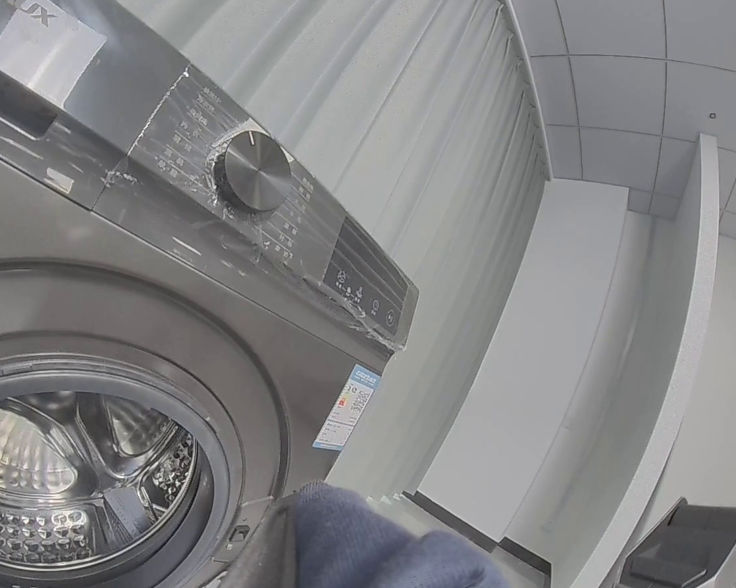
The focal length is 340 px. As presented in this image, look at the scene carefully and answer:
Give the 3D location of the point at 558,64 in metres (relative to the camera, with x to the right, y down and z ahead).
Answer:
(1.244, -1.431, 1.837)

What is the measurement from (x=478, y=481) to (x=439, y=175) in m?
2.013

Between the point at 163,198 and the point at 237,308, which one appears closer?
the point at 163,198

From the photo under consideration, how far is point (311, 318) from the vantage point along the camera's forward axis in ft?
1.041

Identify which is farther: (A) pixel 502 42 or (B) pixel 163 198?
(A) pixel 502 42

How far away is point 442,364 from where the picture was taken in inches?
78.09

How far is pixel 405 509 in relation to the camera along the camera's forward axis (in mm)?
2101

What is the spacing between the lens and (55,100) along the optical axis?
0.122m

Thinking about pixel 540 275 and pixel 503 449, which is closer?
pixel 503 449

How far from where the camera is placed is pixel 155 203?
187 mm

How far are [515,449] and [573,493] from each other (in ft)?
1.829

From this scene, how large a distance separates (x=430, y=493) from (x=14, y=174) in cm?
274.2

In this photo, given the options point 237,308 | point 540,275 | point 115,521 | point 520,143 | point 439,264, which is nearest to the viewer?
point 237,308

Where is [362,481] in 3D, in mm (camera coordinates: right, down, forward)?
(-3, 1009, 1700)

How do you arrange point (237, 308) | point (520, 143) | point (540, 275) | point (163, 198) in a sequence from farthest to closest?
1. point (540, 275)
2. point (520, 143)
3. point (237, 308)
4. point (163, 198)

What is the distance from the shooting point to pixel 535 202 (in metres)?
2.745

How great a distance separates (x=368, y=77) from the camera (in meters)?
1.016

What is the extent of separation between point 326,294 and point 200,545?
30.9cm

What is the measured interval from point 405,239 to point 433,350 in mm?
731

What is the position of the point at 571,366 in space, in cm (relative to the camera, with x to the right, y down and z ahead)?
(147.8, 48.7, 229.6)

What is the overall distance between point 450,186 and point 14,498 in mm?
1760

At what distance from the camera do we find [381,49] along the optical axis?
40.56 inches

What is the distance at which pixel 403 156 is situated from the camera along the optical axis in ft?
4.062
